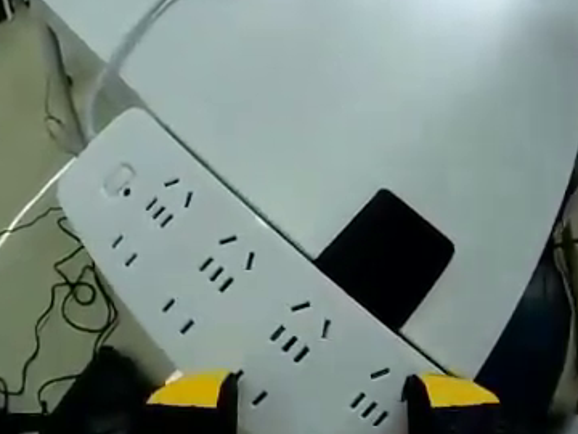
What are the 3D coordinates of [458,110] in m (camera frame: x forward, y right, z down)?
(0.193, 0.109, -0.071)

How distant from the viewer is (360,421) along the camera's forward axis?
0.114m

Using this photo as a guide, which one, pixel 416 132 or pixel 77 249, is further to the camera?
pixel 77 249

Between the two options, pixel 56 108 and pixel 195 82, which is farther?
pixel 56 108

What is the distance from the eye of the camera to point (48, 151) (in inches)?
44.00

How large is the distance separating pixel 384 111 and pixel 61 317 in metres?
1.092

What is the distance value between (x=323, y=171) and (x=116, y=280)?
11.6 centimetres

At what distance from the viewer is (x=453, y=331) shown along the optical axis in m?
0.139

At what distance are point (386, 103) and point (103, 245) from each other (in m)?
0.177

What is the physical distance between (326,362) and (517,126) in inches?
7.86

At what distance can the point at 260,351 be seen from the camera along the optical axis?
12.7 centimetres

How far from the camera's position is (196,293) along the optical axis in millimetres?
137

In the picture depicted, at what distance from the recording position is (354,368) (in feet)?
0.400

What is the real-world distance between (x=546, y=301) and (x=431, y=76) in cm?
28.9

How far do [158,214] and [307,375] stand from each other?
9.8 centimetres

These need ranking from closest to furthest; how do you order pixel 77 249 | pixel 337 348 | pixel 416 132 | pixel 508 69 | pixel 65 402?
pixel 337 348 → pixel 416 132 → pixel 508 69 → pixel 65 402 → pixel 77 249

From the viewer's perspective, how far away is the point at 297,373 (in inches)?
4.83

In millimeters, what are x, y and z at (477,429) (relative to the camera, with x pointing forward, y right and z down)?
(62, 46, 53)

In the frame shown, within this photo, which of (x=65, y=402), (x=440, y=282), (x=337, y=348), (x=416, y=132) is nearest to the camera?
(x=337, y=348)

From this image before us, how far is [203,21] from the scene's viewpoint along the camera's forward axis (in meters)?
0.232

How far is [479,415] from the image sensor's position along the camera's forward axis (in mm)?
67

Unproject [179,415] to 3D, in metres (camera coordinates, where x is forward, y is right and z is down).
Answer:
(0.076, -0.031, 0.053)

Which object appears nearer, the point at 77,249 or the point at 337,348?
the point at 337,348
